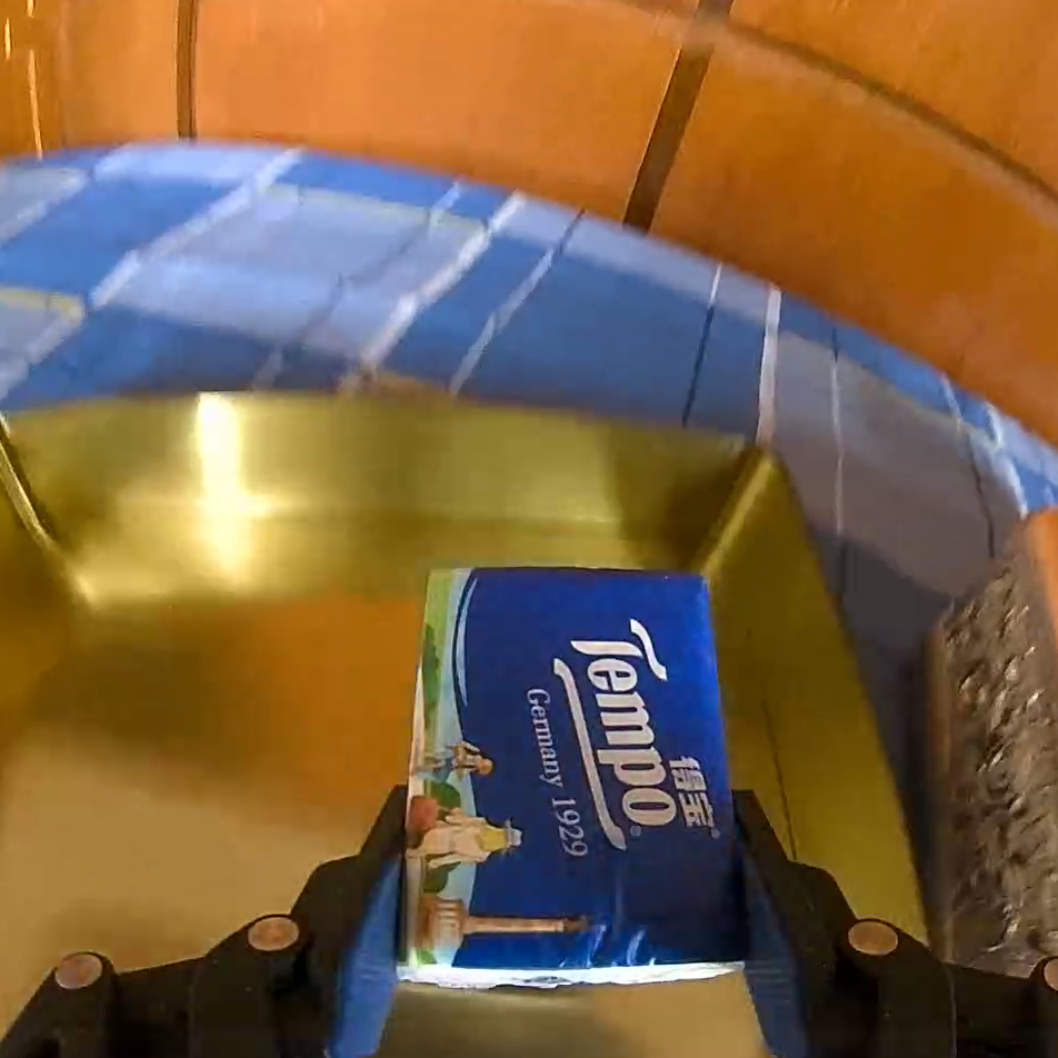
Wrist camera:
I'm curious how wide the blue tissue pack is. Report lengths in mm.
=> 50 millimetres
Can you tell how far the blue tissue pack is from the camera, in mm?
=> 105 millimetres
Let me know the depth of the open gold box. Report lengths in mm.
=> 168 millimetres
